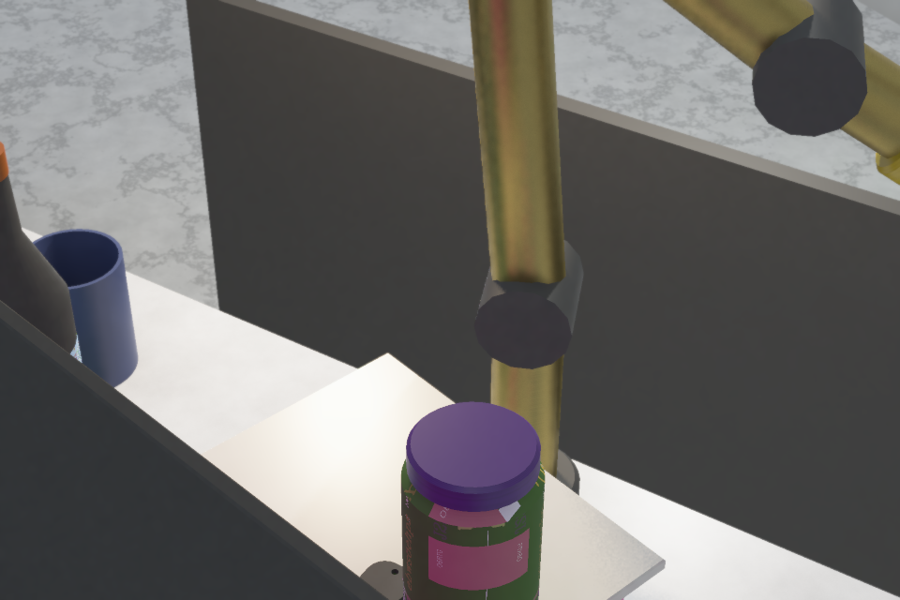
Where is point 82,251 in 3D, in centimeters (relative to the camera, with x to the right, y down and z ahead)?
(-29.2, -3.8, 125.9)

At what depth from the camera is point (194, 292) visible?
2.673m

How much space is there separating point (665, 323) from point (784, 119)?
1.918ft

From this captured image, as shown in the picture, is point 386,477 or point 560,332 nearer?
point 386,477

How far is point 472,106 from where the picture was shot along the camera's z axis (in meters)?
1.456

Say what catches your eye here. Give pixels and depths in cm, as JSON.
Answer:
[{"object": "key", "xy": [385, 578], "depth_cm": 82.8}]

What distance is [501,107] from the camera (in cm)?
92.5

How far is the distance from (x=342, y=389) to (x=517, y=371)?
0.460ft

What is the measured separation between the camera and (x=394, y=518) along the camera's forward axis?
86.8 centimetres

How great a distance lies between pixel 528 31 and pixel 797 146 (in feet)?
7.363

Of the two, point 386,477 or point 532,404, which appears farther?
point 532,404

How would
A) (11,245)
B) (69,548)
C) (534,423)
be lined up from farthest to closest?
(534,423)
(11,245)
(69,548)

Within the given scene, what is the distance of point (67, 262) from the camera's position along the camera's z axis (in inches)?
49.71

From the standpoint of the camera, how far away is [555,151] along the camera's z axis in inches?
37.66

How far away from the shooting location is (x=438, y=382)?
1682mm

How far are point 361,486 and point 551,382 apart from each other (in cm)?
20.9

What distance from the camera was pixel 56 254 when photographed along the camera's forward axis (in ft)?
4.114

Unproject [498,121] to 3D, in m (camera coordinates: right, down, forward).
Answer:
(0.028, -0.105, 0.933)
